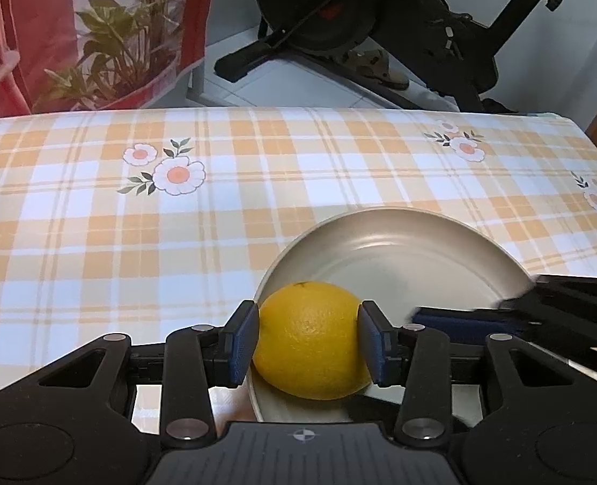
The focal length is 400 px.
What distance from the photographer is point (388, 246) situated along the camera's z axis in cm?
25.6

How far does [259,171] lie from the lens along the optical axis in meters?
0.296

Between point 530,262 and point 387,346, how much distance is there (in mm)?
240

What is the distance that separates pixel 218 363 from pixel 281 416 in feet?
0.313

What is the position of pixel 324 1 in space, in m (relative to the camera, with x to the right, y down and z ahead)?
(0.077, -0.731, 1.062)

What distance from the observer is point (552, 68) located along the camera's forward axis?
1043 millimetres

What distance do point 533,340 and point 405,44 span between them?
1117mm

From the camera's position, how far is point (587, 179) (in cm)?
37.9

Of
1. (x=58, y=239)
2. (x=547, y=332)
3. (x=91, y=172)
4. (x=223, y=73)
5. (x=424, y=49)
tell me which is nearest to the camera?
(x=547, y=332)

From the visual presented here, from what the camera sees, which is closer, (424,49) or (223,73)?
(424,49)

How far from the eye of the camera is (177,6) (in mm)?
691

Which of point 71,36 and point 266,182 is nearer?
point 266,182

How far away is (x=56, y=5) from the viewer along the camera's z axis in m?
0.436

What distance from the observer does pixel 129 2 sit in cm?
56.9

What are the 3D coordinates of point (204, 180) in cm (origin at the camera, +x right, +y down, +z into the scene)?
(-6.8, -4.4, 28.1)

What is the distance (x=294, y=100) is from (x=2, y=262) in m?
1.091

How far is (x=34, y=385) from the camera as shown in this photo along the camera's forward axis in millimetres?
66

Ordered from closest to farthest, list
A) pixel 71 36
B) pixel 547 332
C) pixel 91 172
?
pixel 547 332 < pixel 91 172 < pixel 71 36

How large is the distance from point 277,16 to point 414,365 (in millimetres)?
1361

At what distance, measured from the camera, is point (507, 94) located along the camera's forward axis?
120.0cm

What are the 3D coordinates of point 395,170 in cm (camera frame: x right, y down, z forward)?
(8.1, -5.9, 32.3)

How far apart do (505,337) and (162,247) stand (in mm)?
205

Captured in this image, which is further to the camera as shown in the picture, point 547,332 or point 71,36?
point 71,36
